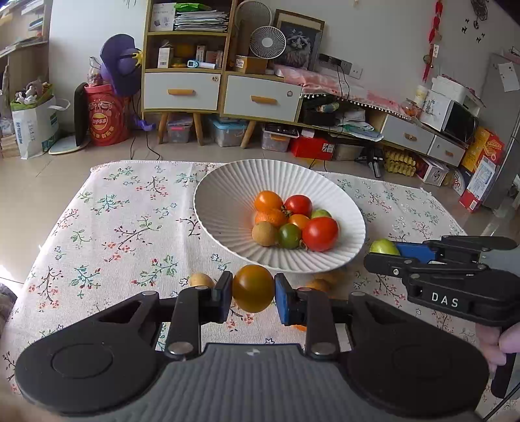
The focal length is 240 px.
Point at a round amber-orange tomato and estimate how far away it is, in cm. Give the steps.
Position in the image: (253, 288)
Endpoints: (253, 264), (253, 313)
Size in pixels = 313 − 264 = 49 px
True size ≈ 3.1 cm
Distance from the camera = focal length × true size ÷ size in pixels = 240 × 3.1 ÷ 49 = 15.2 cm
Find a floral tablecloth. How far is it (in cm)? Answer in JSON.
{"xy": [107, 221], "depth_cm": 27.2}
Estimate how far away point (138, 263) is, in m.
0.24
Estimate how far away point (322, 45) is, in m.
1.09
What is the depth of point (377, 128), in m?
1.21
